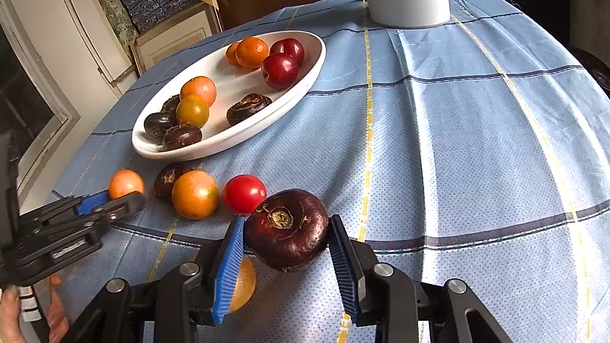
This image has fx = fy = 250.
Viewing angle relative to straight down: 43°
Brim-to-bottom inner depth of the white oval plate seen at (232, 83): 3.2 cm
